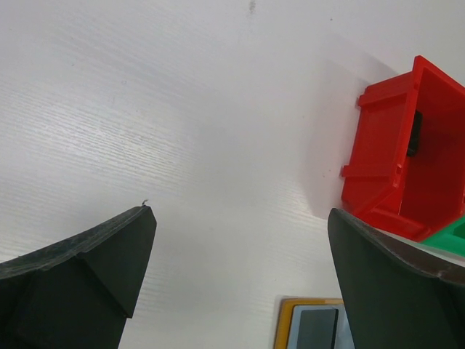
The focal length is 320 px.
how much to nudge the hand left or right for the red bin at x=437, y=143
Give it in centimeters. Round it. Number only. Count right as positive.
24

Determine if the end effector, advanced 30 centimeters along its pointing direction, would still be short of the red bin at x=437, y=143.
No.

